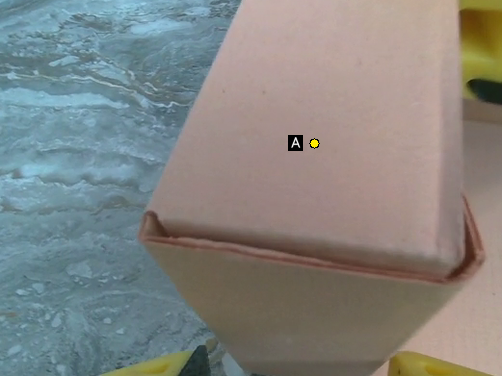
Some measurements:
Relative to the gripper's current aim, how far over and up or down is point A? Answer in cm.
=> right by 0 centimeters; up by 6 centimeters
